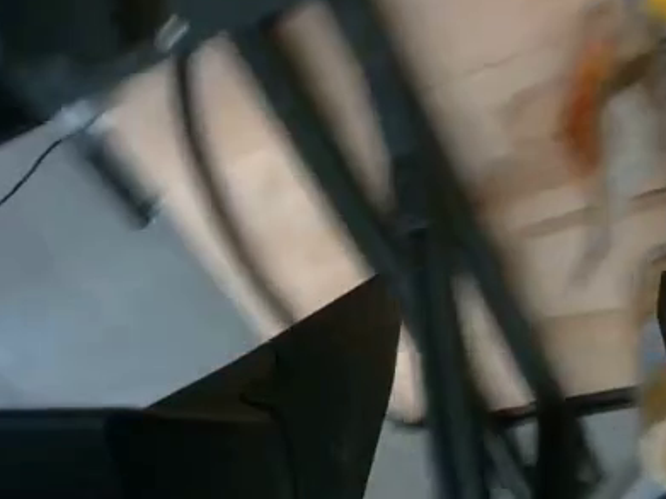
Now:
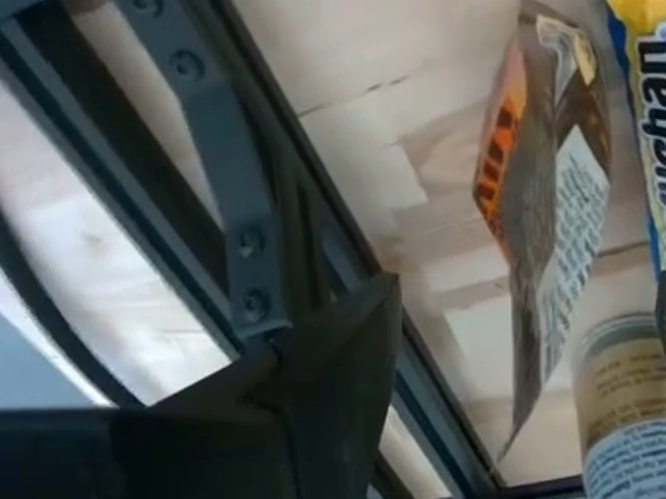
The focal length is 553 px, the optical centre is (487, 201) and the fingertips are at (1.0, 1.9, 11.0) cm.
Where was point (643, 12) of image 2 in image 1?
out of view
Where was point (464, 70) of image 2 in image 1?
[545, 55]
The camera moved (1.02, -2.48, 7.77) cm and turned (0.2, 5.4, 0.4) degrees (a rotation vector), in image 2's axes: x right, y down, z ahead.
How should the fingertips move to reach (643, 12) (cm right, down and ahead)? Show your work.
In image 1: out of view, so can't triangulate
Depth by eye ~ 15.0 cm
Right of the camera = (x - centre x) * depth / focal length = (643 - 487) * 15.0 / 553 = 4.2 cm
Down from the camera = (y - centre y) * depth / focal length = (12 - 201) * 15.0 / 553 = -5.1 cm
Offset = (right, down, depth) - fingertips = (4.2, -5.1, 15.0) - (1.0, 1.9, 11.0) = (3.2, -7.0, 4.0) cm
If I closed now, would that point be between the fingertips? no
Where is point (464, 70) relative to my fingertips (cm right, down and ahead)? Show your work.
In image 1: (545, 55)
Lens distortion: small
Without the rotation = (545, 55) rotated by (-0.2, -5.4, -0.4) degrees = (492, 58)
Parallax in x = 492 - 464 = 28 px
Pixels from centre = 492 - 487 = 5 px
Depth = (focal length * move right - pixels from centre * move ahead) / parallax = (553 * 1.02 - 5 * 7.77) / 28 = (564.06 - 38.85) / 28 = 525.21 / 28 = 18.8 cm
Right of the camera = (x - centre x) * depth / focal length = (464 - 487) * 18.8 / 553 = -0.8 cm
Down from the camera = (y - centre y) * depth / focal length = (70 - 201) * 18.8 / 553 = -4.5 cm
Offset = (right, down, depth) - fingertips = (-0.8, -4.5, 18.8) - (1.0, 1.9, 11.0) = (-1.8, -6.4, 7.8) cm
If I closed now, would that point be between the fingertips? no
